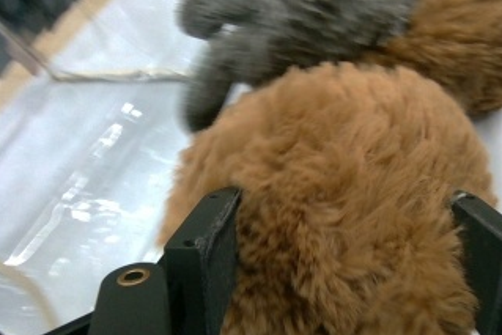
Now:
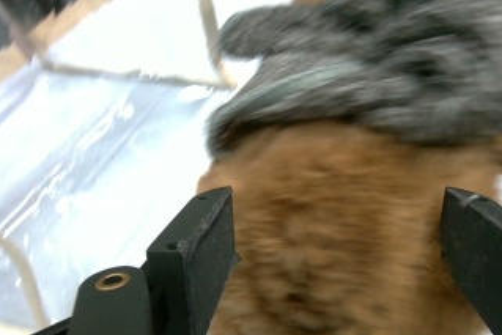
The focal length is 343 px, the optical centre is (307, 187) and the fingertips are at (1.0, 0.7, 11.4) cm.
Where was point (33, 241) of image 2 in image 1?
[53, 257]
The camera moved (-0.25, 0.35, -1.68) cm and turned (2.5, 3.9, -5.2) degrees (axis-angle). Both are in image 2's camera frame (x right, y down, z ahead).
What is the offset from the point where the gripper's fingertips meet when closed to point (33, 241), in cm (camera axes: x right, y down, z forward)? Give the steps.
Match in image 1: (53, 257)
Lens distortion: small
Corrected for the turn = (53, 257) rotated by (-2.5, -3.9, 5.2) degrees = (6, 251)
Disparity in x = 6 - 33 = -27 px
Pixels from centre = 6 - 307 = -301 px
Depth = (focal length * move right - pixels from centre * move ahead) / disparity = (343 * (-0.25) - (-301) * (-1.68)) / (-27) = (-85.75 - 505.68) / (-27) = -591.43 / (-27) = 21.9 cm
Right of the camera ~ -17.7 cm
Down from the camera ~ 3.5 cm
Offset = (right, down, depth) - fingertips = (-17.7, 3.5, 21.9) - (1.0, 0.7, 11.4) = (-18.7, 2.8, 10.5) cm
Between the fingers? no
